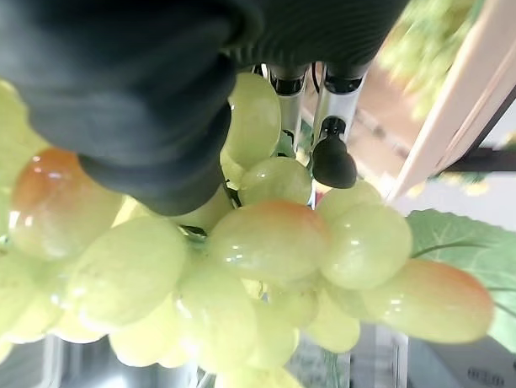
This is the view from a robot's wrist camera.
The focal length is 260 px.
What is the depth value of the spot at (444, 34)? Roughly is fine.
32 centimeters
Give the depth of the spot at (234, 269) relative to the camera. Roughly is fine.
9 centimeters
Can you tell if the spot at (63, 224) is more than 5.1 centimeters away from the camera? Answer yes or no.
Yes
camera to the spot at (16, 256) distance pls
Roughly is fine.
8 centimeters
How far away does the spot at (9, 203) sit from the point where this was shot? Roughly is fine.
8 centimeters
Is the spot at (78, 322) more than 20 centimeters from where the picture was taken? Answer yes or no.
No
